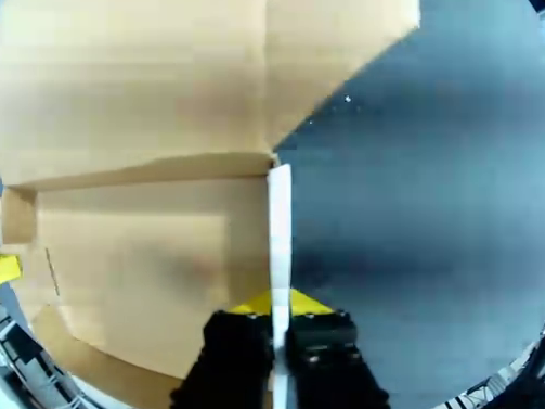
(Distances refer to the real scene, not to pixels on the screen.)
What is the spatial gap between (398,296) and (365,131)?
0.092 m

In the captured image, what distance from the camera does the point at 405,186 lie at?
0.101 meters

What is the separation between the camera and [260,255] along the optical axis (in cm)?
10.6

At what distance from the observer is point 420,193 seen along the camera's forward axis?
0.101 metres

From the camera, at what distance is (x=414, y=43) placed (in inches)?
3.56

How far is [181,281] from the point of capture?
109 millimetres

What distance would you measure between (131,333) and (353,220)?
0.526 ft

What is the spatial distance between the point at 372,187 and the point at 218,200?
0.241 feet

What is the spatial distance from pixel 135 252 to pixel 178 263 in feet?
0.092

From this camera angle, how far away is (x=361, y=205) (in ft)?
0.338

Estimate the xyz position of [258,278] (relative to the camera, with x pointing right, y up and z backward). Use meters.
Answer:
(-0.007, -0.036, -0.107)

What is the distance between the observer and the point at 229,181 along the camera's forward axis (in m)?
0.104

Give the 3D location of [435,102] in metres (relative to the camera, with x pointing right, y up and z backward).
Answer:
(0.092, 0.058, -0.095)

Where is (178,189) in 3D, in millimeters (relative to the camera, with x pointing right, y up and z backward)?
(-46, 7, -105)

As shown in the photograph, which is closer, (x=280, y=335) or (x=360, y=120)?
(x=280, y=335)

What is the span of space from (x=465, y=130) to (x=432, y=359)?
170mm

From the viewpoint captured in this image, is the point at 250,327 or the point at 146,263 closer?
the point at 250,327

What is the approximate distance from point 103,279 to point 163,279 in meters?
0.052

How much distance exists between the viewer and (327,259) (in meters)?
0.106

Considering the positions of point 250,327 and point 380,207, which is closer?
point 250,327

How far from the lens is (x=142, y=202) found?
10.7 cm
